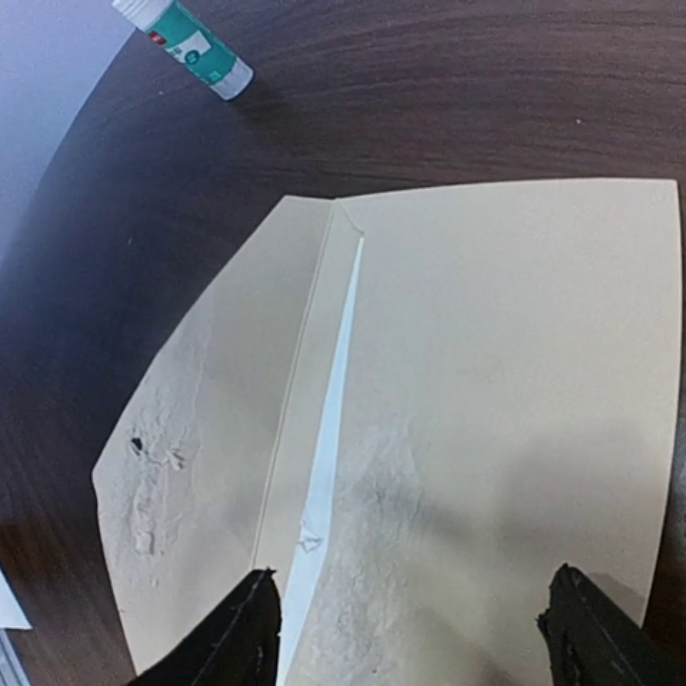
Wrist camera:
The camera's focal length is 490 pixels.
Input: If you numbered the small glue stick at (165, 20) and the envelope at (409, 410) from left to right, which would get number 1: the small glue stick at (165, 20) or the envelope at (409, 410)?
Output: the small glue stick
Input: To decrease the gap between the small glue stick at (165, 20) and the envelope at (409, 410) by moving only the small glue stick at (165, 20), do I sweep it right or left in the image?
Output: right
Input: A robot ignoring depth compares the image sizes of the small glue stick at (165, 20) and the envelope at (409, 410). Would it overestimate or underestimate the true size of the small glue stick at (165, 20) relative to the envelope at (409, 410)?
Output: underestimate
